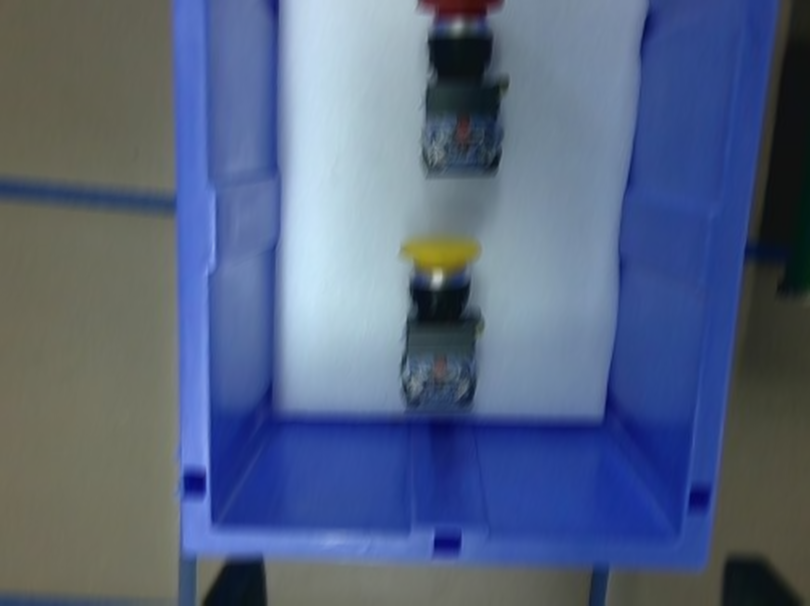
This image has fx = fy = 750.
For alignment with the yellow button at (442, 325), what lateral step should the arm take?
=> Left by 1.4 centimeters.
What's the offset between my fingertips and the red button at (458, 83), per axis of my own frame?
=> Left by 0.7 centimeters; up by 13.4 centimeters; forward by 18.3 centimeters.
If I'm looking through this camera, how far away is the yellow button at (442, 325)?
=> 35.0 centimeters.
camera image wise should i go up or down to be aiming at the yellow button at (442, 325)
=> Up.
